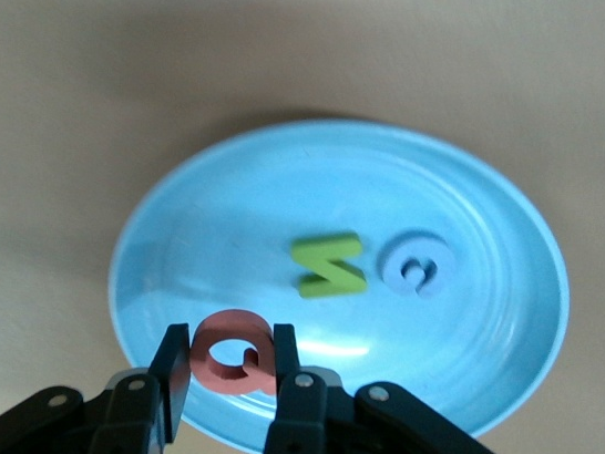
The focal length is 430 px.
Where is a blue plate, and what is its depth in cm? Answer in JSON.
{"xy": [203, 250], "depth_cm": 19.9}
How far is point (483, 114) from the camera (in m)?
0.166
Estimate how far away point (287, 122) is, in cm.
17.5
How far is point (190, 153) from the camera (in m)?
0.185
